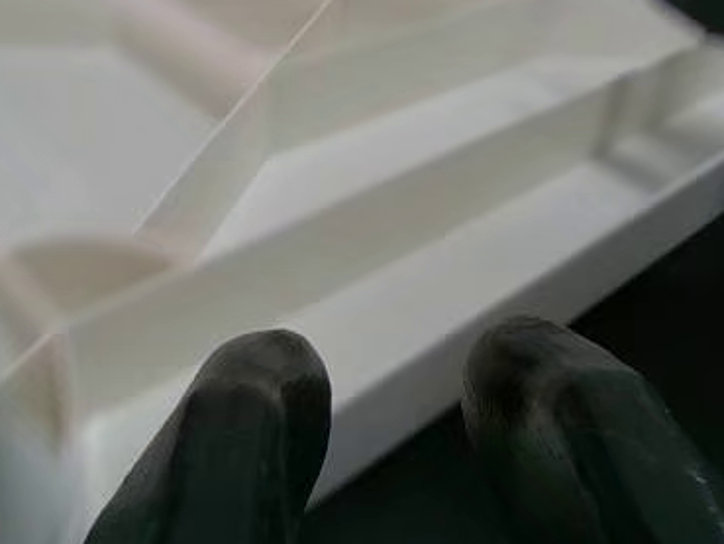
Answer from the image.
- Is pixel column 679, row 507 less than 3 inches out from the lens?
- Yep
- I'm trying to tell which is farther from the camera, pixel column 601, row 489 or pixel column 673, row 258.
- It's pixel column 673, row 258.
- I'd like the distance from the camera to pixel column 283, row 368. In inches, please. Roughly is fine.
- Its depth is about 3 inches.
- Compute the depth of pixel column 501, row 419 in camera coordinates. In inches, please. Roughly is fine.
- Close to 3 inches.
- In three-dimensional space, how far apart are pixel column 601, row 489 and pixel column 723, row 146? In inches, please. Roughly is fine.
- Straight line: 10 inches.
- What's the length of the vector from pixel column 673, row 258 to pixel column 679, row 507? In inches, please. Roughly is fine.
- 9 inches or so.
- How far off is pixel column 723, row 146 from whoever took this picture? In inches, please. Roughly is fine.
- Around 12 inches.
